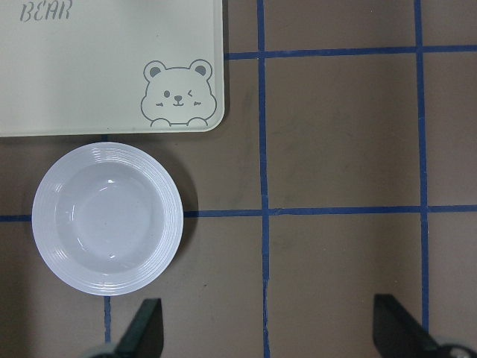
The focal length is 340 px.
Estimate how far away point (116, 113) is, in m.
0.53
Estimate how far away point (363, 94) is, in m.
0.52
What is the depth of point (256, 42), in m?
0.52
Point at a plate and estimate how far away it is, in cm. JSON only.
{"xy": [108, 214], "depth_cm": 52.5}
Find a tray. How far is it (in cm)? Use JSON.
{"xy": [90, 66], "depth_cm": 52.6}
